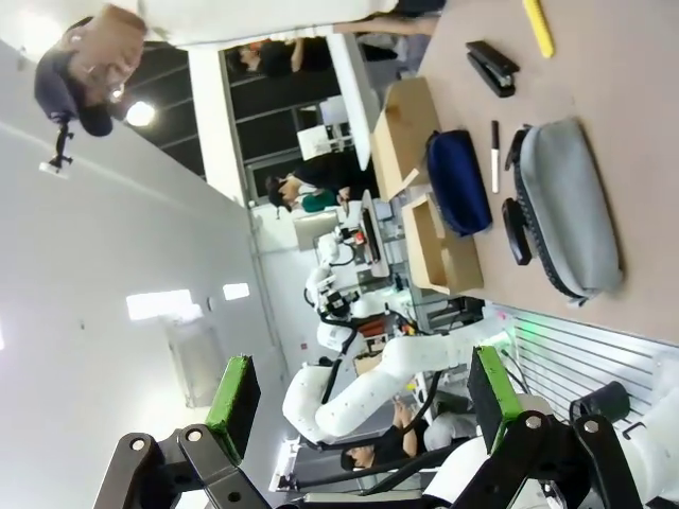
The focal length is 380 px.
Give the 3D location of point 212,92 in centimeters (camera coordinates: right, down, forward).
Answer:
(-217.6, -294.1, 598.5)

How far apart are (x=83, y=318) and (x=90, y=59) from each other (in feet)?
6.463

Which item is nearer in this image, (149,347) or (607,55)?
(607,55)

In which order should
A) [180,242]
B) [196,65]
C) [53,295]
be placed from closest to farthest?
[53,295], [180,242], [196,65]

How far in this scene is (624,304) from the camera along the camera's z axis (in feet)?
1.225

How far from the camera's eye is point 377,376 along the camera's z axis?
1114 millimetres

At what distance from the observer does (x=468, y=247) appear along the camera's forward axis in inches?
34.09

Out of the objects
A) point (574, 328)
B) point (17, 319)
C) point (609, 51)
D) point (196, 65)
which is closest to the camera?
point (609, 51)

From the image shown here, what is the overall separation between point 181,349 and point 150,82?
541.6 cm

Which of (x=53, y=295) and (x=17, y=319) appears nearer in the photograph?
(x=17, y=319)

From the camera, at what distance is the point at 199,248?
4119 mm

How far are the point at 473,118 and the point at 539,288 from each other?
34.7 centimetres

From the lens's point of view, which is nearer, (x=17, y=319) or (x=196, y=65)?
(x=17, y=319)

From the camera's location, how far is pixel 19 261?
1.543 meters

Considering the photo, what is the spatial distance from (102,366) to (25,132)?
1532mm

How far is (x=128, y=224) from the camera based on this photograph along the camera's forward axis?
2780 millimetres

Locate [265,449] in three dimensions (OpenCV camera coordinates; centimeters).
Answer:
(-86.5, 219.7, 416.0)

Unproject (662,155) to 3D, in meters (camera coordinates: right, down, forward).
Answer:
(0.305, -0.102, 0.261)

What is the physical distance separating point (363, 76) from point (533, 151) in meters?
1.934

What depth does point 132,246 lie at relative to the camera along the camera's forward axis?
2756mm

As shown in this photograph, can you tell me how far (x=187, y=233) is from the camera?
12.711 feet

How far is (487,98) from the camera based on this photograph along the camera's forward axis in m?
0.600

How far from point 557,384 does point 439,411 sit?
224.2 centimetres
